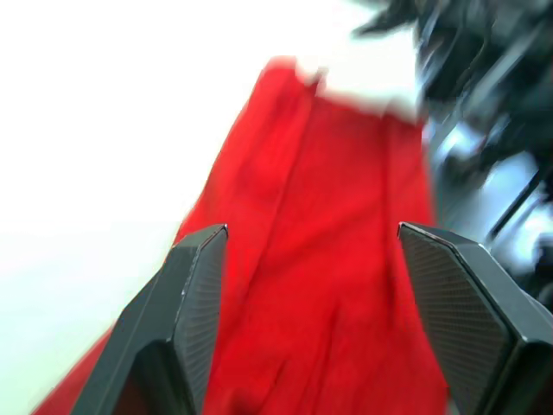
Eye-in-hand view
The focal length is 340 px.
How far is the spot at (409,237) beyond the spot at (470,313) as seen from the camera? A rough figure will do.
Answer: 3 centimetres.
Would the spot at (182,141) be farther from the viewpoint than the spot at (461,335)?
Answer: yes
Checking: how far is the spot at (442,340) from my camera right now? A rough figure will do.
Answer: Close to 7 centimetres.
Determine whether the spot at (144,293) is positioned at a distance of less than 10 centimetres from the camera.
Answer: yes
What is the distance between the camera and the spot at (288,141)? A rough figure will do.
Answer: Roughly 31 centimetres.
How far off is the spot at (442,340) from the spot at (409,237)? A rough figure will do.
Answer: It's about 3 centimetres.
